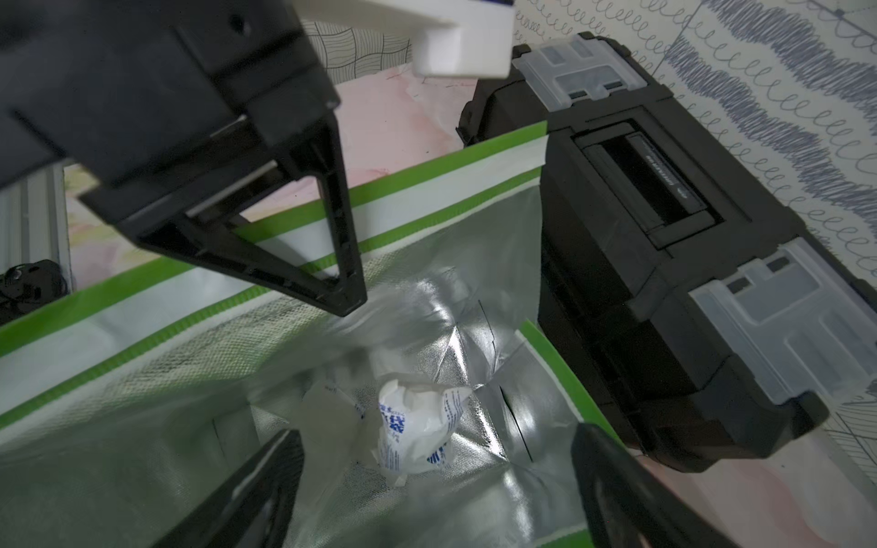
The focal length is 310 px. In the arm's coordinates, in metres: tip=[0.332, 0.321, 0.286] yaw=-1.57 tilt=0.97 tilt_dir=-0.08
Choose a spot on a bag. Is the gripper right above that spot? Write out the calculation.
Bag: pixel (160, 371)
Going straight down, the gripper lands at: (416, 444)
Error right in the picture ≈ -0.110 m
Error up in the picture ≈ 0.022 m
Picture right, in the arm's axes = (cos(yaw), sin(yaw)) = (cos(-1.57), sin(-1.57)) = (0.001, -1.000)
Picture up, in the arm's axes = (-sin(yaw), cos(yaw)) = (1.000, 0.001)
Move = error right × picture right + error up × picture up = -0.110 × (0.001, -1.000) + 0.022 × (1.000, 0.001) = (0.022, 0.110) m
Target = tip + move = (0.332, 0.321) + (0.022, 0.110) = (0.354, 0.431) m
Distance to move = √(0.022² + 0.110²) = 0.112 m
Lined up (within 0.02 m)? 0.112 ≥ 0.02, so no
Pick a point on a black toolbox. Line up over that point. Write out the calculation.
Black toolbox: pixel (668, 231)
Going straight down, the gripper lands at: (416, 444)
Error right in the picture ≈ 0.198 m
Error up in the picture ≈ 0.144 m
Picture right, in the arm's axes = (cos(yaw), sin(yaw)) = (cos(-1.57), sin(-1.57)) = (0.001, -1.000)
Picture up, in the arm's axes = (-sin(yaw), cos(yaw)) = (1.000, 0.001)
Move = error right × picture right + error up × picture up = 0.198 × (0.001, -1.000) + 0.144 × (1.000, 0.001) = (0.144, -0.198) m
Target = tip + move = (0.332, 0.321) + (0.144, -0.198) = (0.476, 0.123) m
Distance to move = √(0.144² + (-0.198)²) = 0.245 m
Lined up before the move (within 0.02 m)? 0.245 ≥ 0.02, so no
